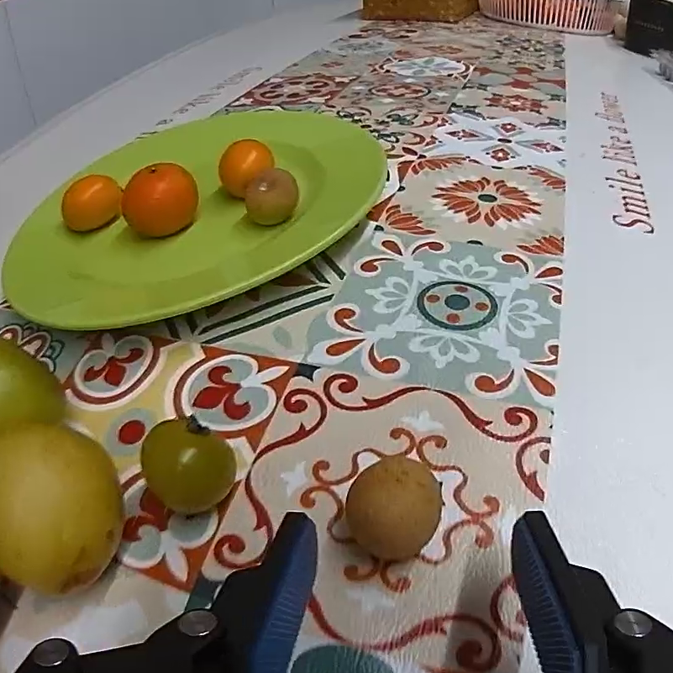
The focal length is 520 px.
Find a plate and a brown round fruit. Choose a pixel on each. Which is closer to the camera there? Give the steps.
Plate: at (63, 278), depth ≈ 20.9 cm
Brown round fruit: at (395, 502), depth ≈ 12.7 cm
Depths: 12.7 < 20.9
Closer to the camera: brown round fruit
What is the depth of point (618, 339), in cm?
19.6
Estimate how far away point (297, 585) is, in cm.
9.9
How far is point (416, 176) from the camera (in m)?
0.282
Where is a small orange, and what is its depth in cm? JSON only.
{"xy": [249, 157], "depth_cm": 24.3}
